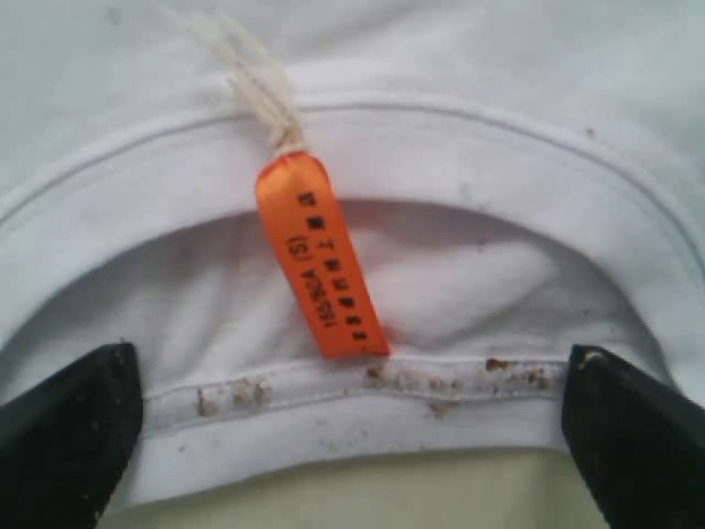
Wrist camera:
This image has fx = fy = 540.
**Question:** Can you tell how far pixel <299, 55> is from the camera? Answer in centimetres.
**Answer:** 10.3

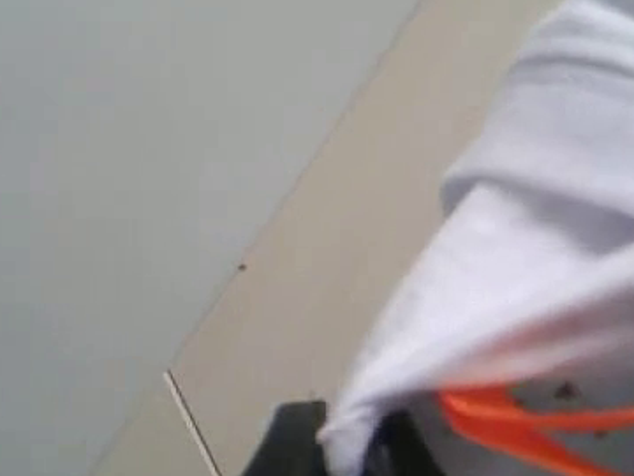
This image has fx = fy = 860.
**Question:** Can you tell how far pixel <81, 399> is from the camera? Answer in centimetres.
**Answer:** 76.3

